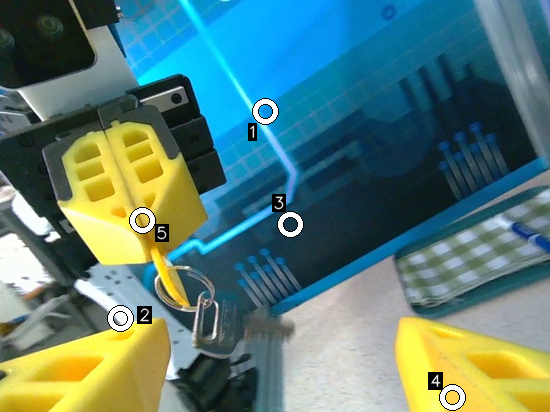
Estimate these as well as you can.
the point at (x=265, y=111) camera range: 70.9 centimeters
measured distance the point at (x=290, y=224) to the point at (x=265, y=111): 25.9 centimeters
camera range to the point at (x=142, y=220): 12.1 centimeters
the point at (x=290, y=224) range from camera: 78.3 centimeters
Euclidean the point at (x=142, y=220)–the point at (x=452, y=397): 10.5 centimeters
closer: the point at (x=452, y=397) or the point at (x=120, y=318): the point at (x=452, y=397)
